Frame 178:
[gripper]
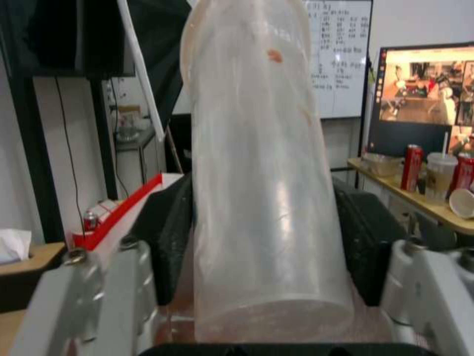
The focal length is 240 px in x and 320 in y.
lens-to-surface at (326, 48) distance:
90.4 inches
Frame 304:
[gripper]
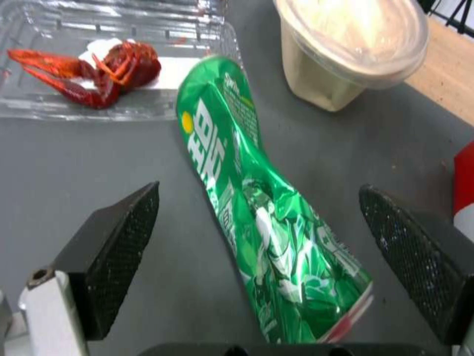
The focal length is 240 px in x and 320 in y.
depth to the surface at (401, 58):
8.2 inches
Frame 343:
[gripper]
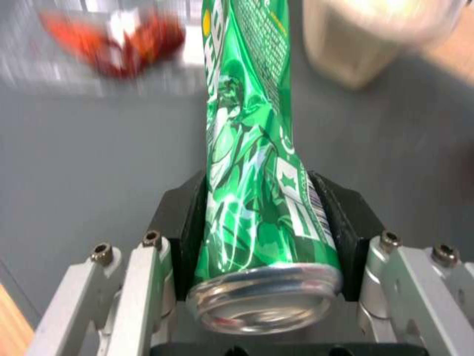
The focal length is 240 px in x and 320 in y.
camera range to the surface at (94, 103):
7.1 inches
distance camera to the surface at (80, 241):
5.4 inches
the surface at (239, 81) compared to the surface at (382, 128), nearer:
the surface at (239, 81)
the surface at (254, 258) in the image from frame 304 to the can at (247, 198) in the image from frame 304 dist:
1.0 inches
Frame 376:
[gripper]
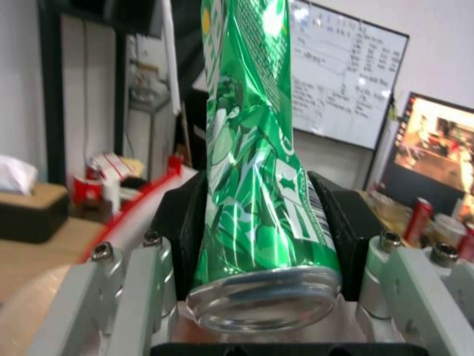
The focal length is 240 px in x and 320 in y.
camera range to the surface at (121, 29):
35.5 inches
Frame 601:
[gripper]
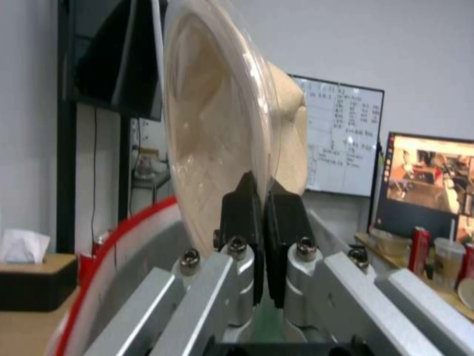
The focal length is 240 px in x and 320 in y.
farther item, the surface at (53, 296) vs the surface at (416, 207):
the surface at (416, 207)
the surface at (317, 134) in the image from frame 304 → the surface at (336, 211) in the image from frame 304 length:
2.7 inches
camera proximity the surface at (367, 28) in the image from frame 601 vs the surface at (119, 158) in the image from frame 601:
the surface at (119, 158) in the image from frame 601
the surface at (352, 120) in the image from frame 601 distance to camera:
95.8 inches
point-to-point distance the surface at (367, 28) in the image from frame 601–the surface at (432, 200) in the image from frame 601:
75.7 inches
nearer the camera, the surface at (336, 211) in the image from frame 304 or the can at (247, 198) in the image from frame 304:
the can at (247, 198) in the image from frame 304
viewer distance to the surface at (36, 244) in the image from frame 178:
32.0 inches
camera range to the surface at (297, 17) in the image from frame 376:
83.4 inches
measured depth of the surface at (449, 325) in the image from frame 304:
2.8 inches
